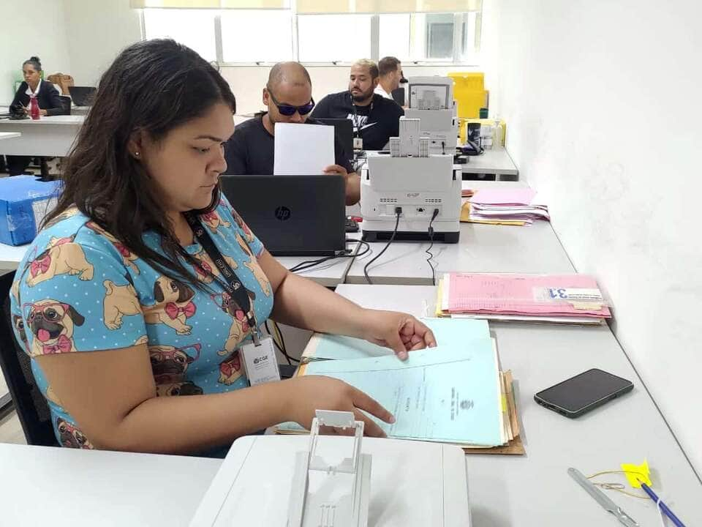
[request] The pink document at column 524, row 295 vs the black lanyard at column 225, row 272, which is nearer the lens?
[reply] the black lanyard
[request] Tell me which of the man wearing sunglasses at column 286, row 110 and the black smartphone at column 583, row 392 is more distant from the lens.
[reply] the man wearing sunglasses
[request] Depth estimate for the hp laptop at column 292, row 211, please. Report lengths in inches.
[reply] 83.3 in
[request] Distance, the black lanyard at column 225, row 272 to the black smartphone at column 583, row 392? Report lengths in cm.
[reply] 65.9 cm
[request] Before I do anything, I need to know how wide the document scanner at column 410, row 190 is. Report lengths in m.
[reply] 0.310 m
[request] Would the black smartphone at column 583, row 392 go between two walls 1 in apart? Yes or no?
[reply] no
